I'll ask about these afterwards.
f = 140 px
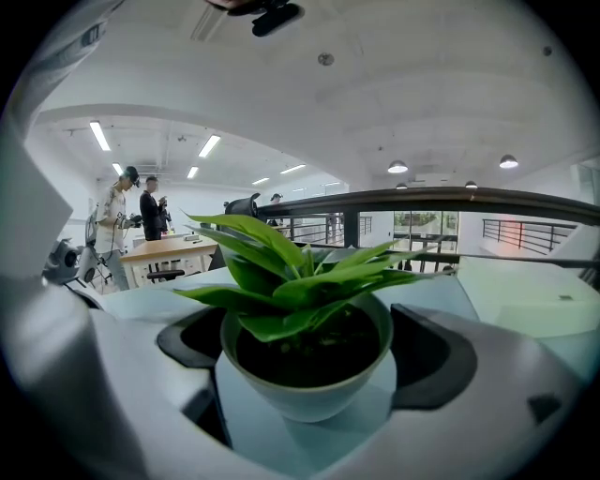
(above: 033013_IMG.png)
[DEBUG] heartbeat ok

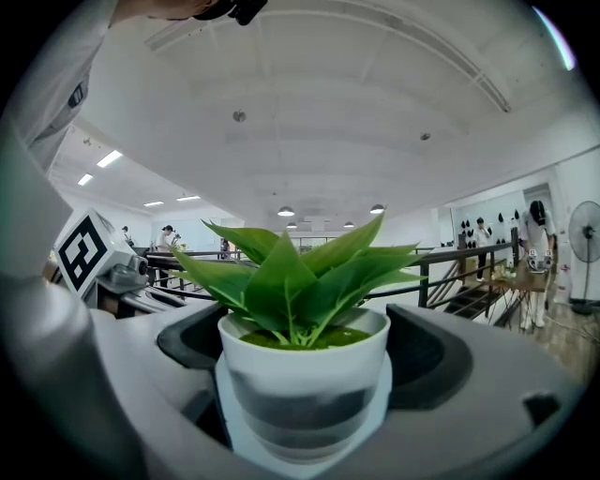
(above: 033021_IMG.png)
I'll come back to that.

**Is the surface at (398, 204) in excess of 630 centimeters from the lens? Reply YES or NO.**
NO

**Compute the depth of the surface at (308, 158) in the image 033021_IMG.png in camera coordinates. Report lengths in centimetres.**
Relative to the camera, the surface at (308, 158) in the image 033021_IMG.png sits at a depth of 372 centimeters.

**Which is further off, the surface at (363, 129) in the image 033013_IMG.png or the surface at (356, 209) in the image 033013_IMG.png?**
Looking at the surface at (363, 129) in the image 033013_IMG.png and the surface at (356, 209) in the image 033013_IMG.png, the one further back is the surface at (363, 129) in the image 033013_IMG.png.

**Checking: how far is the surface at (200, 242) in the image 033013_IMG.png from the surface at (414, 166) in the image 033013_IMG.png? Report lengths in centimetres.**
Between the surface at (200, 242) in the image 033013_IMG.png and the surface at (414, 166) in the image 033013_IMG.png, the distance is 714 centimeters.

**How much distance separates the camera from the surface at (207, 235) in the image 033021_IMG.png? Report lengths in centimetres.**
Seen from the camera, the surface at (207, 235) in the image 033021_IMG.png lies at a depth of 514 centimeters.

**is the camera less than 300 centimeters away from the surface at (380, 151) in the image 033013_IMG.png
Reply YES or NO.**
NO

